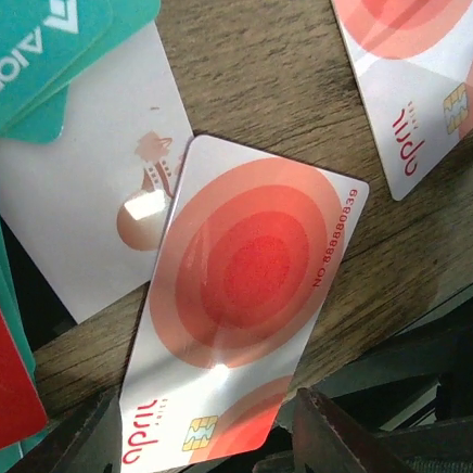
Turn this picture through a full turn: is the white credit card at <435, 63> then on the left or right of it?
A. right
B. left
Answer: A
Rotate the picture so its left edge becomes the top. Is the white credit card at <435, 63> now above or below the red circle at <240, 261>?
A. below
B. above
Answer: A
